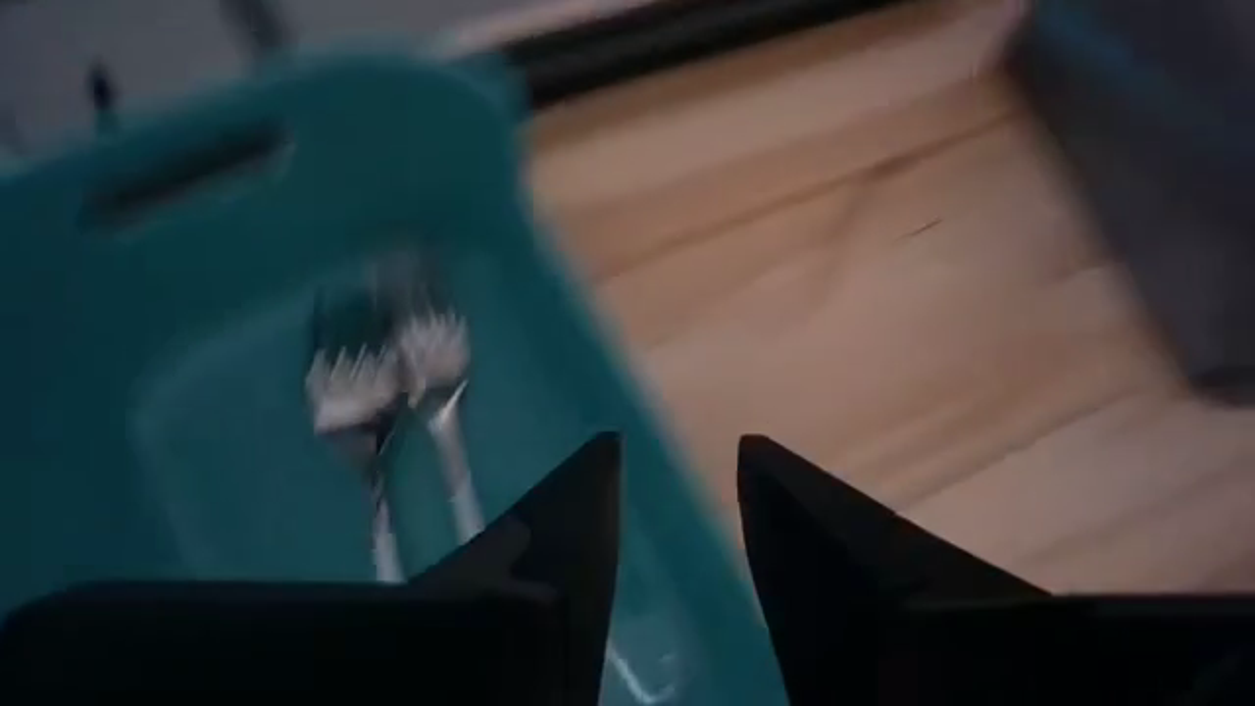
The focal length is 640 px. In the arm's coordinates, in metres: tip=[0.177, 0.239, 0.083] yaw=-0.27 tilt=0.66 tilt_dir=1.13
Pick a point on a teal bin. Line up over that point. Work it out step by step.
Teal bin: pixel (185, 232)
Going straight down, the gripper lands at: (633, 504)
Offset right in the picture ≈ -0.114 m
Offset up in the picture ≈ 0.060 m
Picture right, in the arm's axes = (cos(yaw), sin(yaw)) = (cos(-0.27), sin(-0.27)) = (0.964, -0.267)
Picture up, in the arm's axes = (-sin(yaw), cos(yaw)) = (0.267, 0.964)
Move = offset right * picture right + offset up * picture up = -0.114 * (0.964, -0.267) + 0.060 * (0.267, 0.964) = (-0.094, 0.088) m
New position = tip + move = (0.177, 0.239) + (-0.094, 0.088) = (0.083, 0.327) m
Distance to move = sqrt((-0.094)^2 + 0.088^2) = 0.129 m
Lined up to begin with (within 0.02 m)? 0.129 >= 0.02, so no
